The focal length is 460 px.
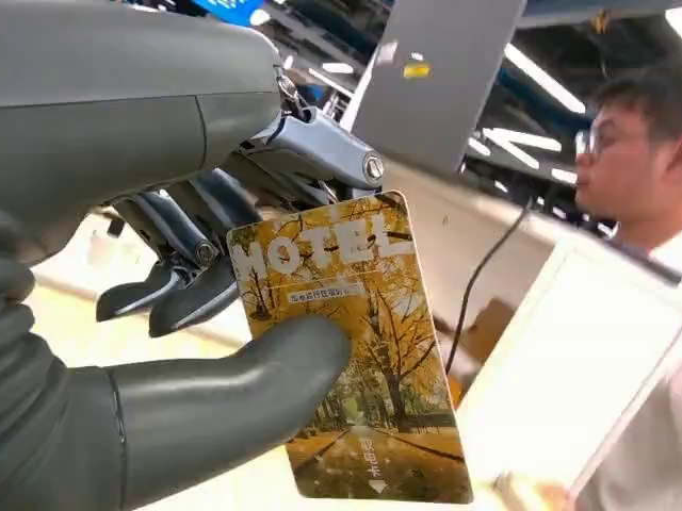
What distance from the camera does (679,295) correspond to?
43.2 cm

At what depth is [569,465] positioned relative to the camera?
0.47 m

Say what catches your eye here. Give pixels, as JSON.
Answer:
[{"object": "word HOTEL", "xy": [321, 249]}]

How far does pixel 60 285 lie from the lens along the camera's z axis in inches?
13.12

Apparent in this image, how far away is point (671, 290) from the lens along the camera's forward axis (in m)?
0.43
